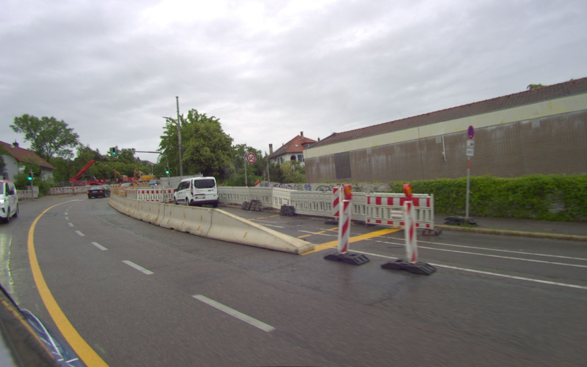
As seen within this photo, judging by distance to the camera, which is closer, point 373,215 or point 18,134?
point 373,215

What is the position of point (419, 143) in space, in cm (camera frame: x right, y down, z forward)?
(891, -258, 2078)

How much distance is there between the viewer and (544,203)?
9373mm

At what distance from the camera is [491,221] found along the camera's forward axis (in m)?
9.54

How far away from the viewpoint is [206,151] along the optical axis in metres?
31.0

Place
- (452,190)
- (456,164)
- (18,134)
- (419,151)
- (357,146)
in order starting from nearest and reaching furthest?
(452,190) < (456,164) < (419,151) < (357,146) < (18,134)

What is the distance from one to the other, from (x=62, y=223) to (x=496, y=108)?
24456 millimetres

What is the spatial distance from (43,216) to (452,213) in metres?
20.8

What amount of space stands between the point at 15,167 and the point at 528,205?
5788 cm

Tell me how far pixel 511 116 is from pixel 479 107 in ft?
13.8

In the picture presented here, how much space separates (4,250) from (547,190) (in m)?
15.3

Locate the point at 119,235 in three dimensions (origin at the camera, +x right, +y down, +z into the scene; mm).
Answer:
(-5562, 1671, 9994)

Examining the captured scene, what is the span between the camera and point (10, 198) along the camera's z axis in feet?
48.7

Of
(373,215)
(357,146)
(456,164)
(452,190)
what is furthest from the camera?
(357,146)

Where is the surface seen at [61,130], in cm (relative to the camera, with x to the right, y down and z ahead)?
(-5414, -1193, 7258)

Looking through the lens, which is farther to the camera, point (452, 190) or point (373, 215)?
point (452, 190)

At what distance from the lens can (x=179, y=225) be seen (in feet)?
33.8

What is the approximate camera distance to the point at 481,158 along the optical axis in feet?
60.3

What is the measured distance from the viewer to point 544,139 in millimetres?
16385

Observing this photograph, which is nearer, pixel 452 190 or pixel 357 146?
pixel 452 190

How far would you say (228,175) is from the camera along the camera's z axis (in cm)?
3365

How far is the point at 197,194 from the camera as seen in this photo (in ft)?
57.6

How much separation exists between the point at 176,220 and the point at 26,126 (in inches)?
3056
